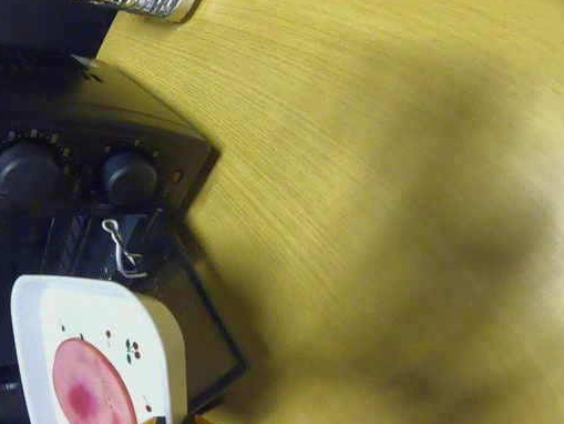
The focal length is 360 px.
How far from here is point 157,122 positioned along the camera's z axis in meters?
0.222

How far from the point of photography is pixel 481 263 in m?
0.176

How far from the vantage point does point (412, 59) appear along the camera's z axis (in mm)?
191

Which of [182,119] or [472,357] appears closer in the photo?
[472,357]

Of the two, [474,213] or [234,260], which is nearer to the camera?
[474,213]

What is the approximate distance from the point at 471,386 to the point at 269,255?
0.554ft

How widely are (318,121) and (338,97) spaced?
24mm

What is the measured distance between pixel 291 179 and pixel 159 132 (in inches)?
3.61

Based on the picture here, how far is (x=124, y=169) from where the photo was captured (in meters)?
0.194

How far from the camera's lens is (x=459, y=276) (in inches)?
7.17

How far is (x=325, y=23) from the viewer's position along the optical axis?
0.218 meters

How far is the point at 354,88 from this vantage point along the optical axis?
0.696 ft

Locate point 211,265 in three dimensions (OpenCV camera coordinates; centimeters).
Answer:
(-5.5, 4.8, 27.1)

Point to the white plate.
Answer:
(67,309)

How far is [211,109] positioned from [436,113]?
16.8 centimetres

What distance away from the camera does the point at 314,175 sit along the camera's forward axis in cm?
22.7

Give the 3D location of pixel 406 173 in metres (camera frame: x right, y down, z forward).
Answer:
(0.073, -0.027, 0.199)

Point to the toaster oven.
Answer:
[67,195]
